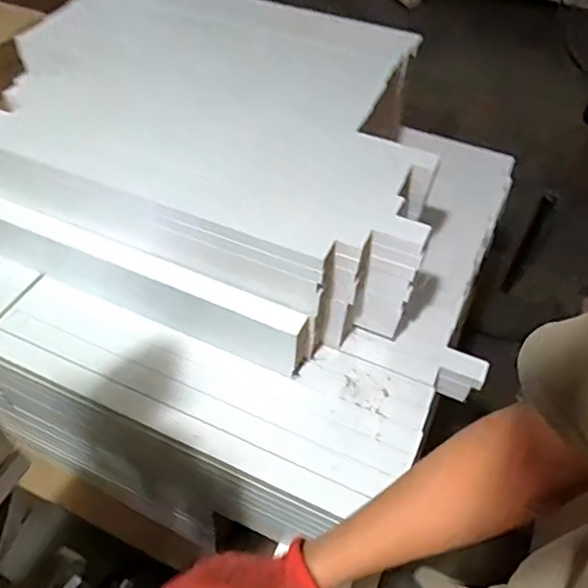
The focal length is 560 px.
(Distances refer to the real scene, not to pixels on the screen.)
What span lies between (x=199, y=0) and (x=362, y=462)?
3.622ft

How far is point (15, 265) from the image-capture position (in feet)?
3.625

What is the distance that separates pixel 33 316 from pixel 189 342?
0.998 ft

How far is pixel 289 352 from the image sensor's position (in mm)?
923

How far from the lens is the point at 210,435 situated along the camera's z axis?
88.7 cm

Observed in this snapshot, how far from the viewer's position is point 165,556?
1243 mm

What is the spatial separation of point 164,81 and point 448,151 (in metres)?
0.707

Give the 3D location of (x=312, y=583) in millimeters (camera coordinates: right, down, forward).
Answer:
(15, 237, 450)

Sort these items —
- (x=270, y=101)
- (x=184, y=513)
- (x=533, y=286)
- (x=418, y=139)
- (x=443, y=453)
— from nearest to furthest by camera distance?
(x=443, y=453), (x=184, y=513), (x=270, y=101), (x=418, y=139), (x=533, y=286)

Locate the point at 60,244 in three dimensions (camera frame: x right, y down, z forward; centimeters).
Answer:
(-41.6, -8.7, 98.9)

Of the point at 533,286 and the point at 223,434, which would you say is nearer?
the point at 223,434

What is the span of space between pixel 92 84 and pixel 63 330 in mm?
592

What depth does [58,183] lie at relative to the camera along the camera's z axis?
0.974 metres

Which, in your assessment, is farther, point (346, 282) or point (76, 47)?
point (76, 47)

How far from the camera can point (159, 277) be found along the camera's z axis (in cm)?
94.7

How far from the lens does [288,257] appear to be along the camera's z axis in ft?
2.765

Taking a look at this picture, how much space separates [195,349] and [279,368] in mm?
155

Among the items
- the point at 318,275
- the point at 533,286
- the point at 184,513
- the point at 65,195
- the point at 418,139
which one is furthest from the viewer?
the point at 533,286

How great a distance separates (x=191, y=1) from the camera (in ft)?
4.384

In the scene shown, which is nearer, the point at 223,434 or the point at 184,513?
the point at 223,434

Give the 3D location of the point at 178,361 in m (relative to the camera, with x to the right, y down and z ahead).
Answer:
(-0.202, 0.119, 0.970)

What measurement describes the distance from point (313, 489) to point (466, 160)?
0.936 meters

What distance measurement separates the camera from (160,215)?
2.934 ft
